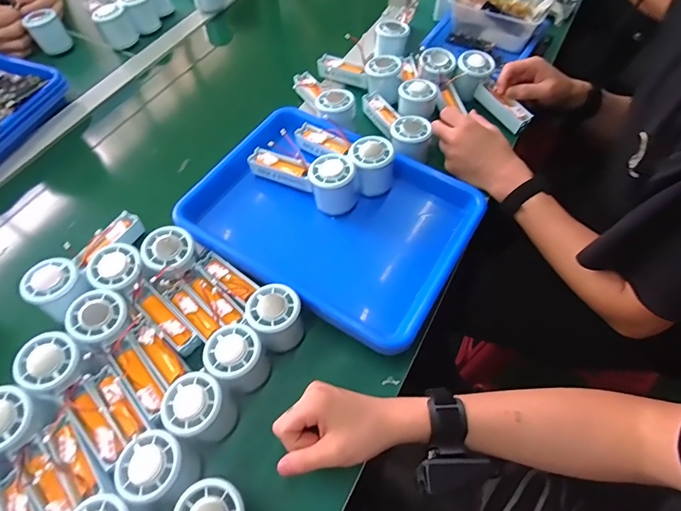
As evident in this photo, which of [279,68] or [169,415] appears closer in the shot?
[169,415]

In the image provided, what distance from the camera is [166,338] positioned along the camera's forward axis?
1.476 feet

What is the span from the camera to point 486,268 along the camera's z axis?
2.417 feet

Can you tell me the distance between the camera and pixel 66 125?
28.70 inches

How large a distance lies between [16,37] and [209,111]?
46.5 centimetres

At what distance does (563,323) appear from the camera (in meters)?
0.706

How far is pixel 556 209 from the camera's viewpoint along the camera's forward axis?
537mm

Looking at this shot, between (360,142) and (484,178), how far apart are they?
18.3cm

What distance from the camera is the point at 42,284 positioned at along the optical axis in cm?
46.2

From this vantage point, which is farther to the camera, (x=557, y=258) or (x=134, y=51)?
(x=134, y=51)

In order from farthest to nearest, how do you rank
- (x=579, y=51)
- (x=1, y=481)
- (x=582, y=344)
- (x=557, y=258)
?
(x=579, y=51)
(x=582, y=344)
(x=557, y=258)
(x=1, y=481)

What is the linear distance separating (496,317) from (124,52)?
0.856 metres

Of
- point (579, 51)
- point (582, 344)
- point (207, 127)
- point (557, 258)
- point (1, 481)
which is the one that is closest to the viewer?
point (1, 481)

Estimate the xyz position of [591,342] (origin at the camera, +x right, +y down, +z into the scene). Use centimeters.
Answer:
(42.1, 14.6, 69.2)

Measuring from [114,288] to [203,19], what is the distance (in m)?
0.677

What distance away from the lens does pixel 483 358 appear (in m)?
1.056

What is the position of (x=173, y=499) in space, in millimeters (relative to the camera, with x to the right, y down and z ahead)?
(-154, 225, 381)

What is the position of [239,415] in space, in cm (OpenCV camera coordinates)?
(-10.6, 16.8, 43.2)

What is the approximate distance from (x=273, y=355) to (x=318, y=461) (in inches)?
5.66

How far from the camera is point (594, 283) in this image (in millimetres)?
496

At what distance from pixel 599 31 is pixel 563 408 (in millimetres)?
949

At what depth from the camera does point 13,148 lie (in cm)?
64.6

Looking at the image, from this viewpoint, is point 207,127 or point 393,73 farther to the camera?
point 207,127
